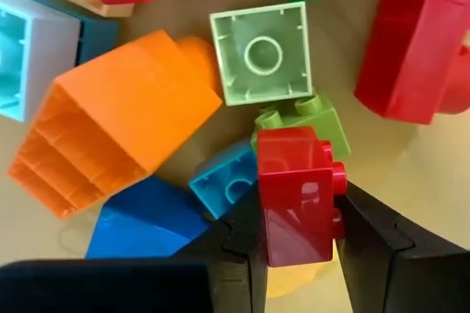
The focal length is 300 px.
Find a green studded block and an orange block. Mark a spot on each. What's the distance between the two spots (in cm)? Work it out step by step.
Green studded block: pixel (261, 33), depth ~ 10.1 cm
Orange block: pixel (129, 104), depth ~ 7.7 cm
Difference in the image plane ~ 4.2 cm
Depth difference = 10.1 - 7.7 = 2.4 cm
Straight-line distance = sqrt(difference in the image plane**2 + depth difference**2) = sqrt(4.2**2 + 2.4**2) = 4.8 cm
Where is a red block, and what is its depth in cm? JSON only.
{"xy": [422, 81], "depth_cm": 9.5}
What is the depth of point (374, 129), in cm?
13.7
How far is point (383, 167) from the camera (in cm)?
14.4
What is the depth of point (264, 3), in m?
0.12
